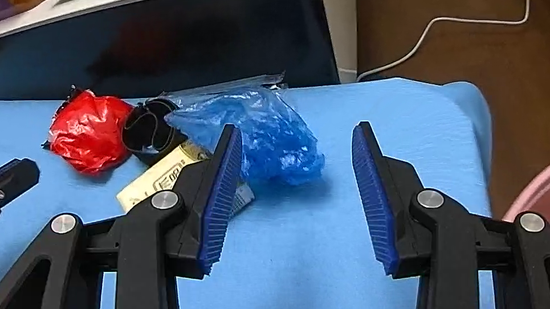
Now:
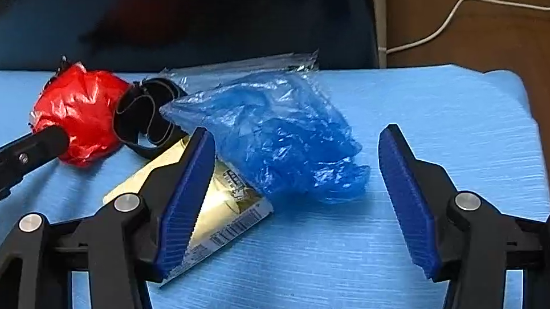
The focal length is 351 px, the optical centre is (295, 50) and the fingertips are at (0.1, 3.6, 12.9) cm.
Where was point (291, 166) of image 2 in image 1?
[262, 154]
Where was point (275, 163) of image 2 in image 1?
[250, 152]
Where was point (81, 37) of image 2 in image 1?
[87, 67]
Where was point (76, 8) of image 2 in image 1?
[82, 43]
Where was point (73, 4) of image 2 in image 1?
[79, 40]
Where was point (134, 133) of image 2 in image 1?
[139, 144]
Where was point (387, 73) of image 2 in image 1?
[344, 87]
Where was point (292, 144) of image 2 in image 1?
[263, 138]
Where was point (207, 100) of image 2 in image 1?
[199, 109]
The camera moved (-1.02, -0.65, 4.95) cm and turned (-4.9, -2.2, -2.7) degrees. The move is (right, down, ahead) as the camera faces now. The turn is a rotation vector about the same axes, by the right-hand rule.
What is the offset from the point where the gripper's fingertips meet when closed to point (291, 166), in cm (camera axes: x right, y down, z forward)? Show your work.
Match in image 1: (262, 154)
Lens distortion: small
Without the rotation = (262, 154) rotated by (4.9, 2.2, 2.7) degrees = (272, 121)
Parallax in y = 121 - 166 = -45 px
Pixels from centre = 121 - 50 = 71 px
Depth = (focal length * move down - pixels from centre * move ahead) / parallax = (351 * (-0.65) - 71 * 4.95) / (-45) = (-228.15 - 351.45) / (-45) = -579.6 / (-45) = 12.9 cm
Right of the camera = (x - centre x) * depth / focal length = (291 - 295) * 12.9 / 351 = -0.1 cm
Down from the camera = (y - centre y) * depth / focal length = (166 - 50) * 12.9 / 351 = 4.3 cm
From the fingertips = (right, down, depth) - fingertips = (-0.1, 4.3, 12.9) - (0.1, 3.6, 12.9) = (-0.2, 0.7, 0.0) cm
Between the fingers? yes
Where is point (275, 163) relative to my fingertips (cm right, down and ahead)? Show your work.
Match in image 1: (250, 152)
Lens distortion: small
Without the rotation = (250, 152) rotated by (4.9, 2.2, 2.7) degrees = (260, 118)
Parallax in y = 118 - 163 = -45 px
Pixels from centre = 118 - 50 = 68 px
Depth = (focal length * move down - pixels from centre * move ahead) / parallax = (351 * (-0.65) - 68 * 4.95) / (-45) = (-228.15 - 336.6) / (-45) = -564.75 / (-45) = 12.6 cm
Right of the camera ≈ -0.8 cm
Down from the camera ≈ 4.2 cm
From the fingertips = (right, down, depth) - fingertips = (-0.8, 4.2, 12.6) - (0.1, 3.6, 12.9) = (-0.9, 0.6, -0.3) cm
Between the fingers? yes
